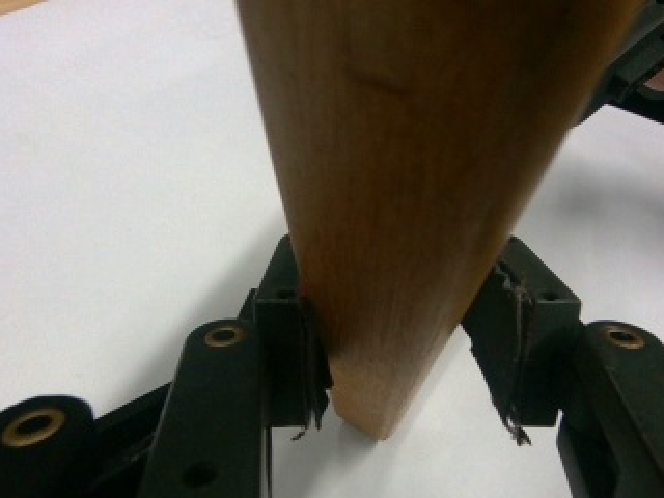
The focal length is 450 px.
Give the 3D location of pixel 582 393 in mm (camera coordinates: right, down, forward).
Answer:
(39, 23, 69)

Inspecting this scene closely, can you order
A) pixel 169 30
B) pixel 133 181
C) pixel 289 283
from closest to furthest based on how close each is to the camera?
pixel 289 283 < pixel 133 181 < pixel 169 30

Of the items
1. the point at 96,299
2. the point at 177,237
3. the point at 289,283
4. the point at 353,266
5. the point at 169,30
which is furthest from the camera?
the point at 169,30

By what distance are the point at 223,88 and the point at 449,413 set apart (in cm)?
25.4

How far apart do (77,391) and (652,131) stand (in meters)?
0.43

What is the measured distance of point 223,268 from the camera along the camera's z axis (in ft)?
0.69

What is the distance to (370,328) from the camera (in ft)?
0.25

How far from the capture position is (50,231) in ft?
0.70

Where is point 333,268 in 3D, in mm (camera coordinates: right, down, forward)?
(0, 3, 67)

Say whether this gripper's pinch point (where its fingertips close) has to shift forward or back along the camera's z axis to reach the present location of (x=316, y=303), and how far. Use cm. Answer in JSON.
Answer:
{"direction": "back", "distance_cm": 3.3}

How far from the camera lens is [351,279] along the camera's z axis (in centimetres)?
6.6

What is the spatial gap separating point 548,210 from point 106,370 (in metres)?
0.25

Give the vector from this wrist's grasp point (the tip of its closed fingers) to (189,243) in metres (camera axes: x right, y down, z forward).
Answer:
(-0.083, -0.010, 0.105)

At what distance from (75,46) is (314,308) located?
0.34 meters

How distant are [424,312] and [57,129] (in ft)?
0.88

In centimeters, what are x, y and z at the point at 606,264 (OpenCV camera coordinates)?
(15.5, 0.9, 24.5)

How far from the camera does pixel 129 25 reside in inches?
14.04

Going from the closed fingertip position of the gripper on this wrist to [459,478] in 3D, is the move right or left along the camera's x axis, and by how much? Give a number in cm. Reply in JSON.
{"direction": "right", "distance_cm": 3.1}

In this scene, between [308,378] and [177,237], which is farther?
[177,237]

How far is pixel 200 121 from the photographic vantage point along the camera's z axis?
28.5cm

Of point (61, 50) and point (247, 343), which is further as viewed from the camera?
point (61, 50)

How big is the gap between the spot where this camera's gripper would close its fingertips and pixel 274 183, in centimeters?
15.5

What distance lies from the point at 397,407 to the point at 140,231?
0.521 ft

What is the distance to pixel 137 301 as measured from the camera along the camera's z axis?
19.3cm

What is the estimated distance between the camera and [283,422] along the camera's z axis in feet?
0.27

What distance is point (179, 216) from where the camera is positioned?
9.00 inches

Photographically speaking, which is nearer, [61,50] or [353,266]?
[353,266]
